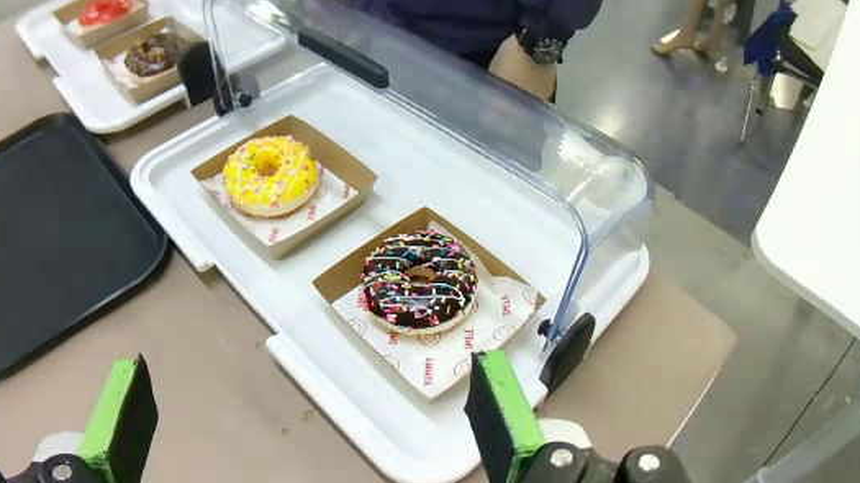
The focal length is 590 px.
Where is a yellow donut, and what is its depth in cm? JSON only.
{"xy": [272, 172], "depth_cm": 57.6}
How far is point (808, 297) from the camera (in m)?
0.45
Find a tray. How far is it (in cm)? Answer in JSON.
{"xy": [36, 234], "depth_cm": 57.5}
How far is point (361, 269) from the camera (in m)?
0.49
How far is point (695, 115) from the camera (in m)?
2.01
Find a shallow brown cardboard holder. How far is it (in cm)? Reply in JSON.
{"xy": [338, 161], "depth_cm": 59.1}
